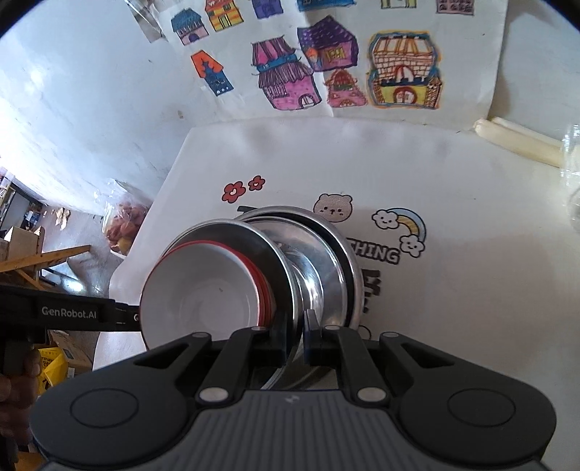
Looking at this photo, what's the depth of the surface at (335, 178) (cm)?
roughly 26.9 cm
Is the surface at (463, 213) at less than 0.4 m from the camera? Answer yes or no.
yes
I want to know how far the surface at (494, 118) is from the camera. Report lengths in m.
roughly 0.207 m
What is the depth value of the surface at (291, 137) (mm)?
roughly 312 mm
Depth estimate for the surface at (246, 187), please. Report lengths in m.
roughly 0.304 m
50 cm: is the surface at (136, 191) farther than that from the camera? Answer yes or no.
yes
